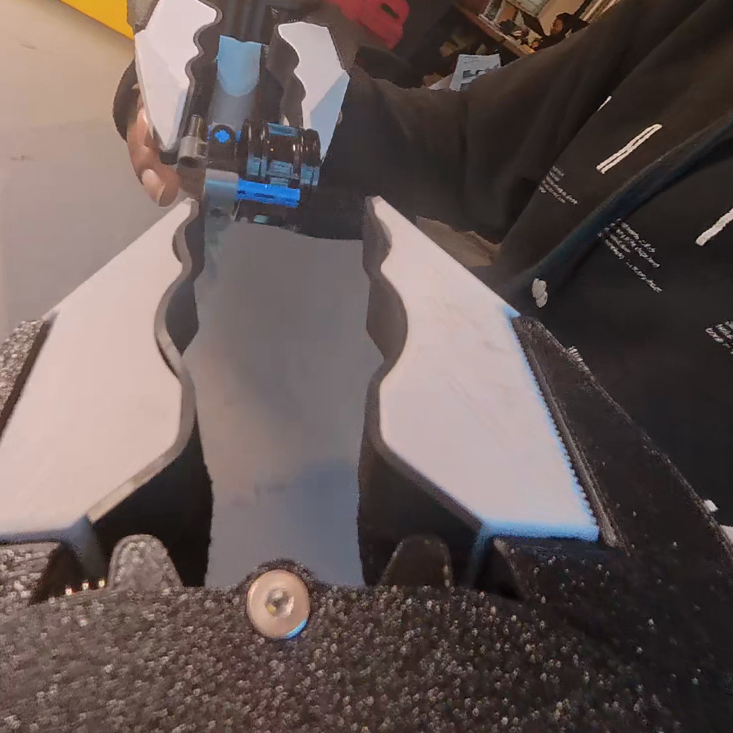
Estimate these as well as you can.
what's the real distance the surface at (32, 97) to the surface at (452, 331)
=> 11.9 in.
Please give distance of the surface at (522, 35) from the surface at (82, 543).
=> 174.9 in.
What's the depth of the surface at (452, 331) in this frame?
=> 3.7 in.
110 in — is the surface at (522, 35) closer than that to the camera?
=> No.
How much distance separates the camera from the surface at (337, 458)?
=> 9.8 in.
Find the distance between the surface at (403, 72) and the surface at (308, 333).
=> 35.5 in.
